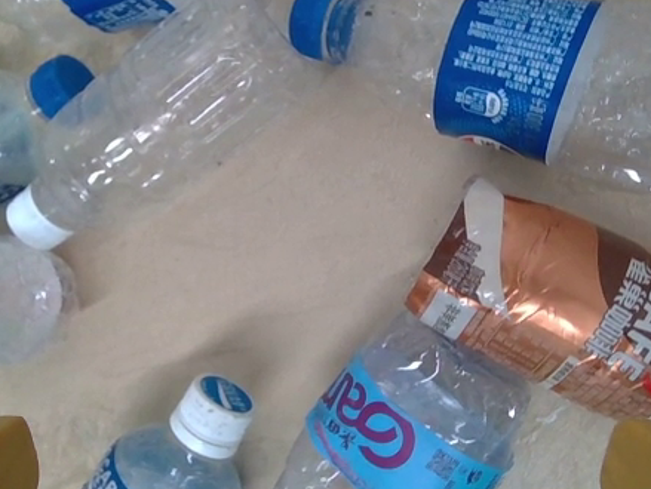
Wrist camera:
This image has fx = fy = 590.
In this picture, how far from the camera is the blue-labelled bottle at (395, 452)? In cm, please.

20.2 centimetres

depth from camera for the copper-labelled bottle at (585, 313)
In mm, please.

174 millimetres

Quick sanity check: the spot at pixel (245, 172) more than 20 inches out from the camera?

No

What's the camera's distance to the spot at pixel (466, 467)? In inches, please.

7.7 inches

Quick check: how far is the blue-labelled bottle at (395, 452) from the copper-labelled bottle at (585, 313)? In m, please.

0.079 metres

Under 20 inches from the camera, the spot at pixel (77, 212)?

Yes

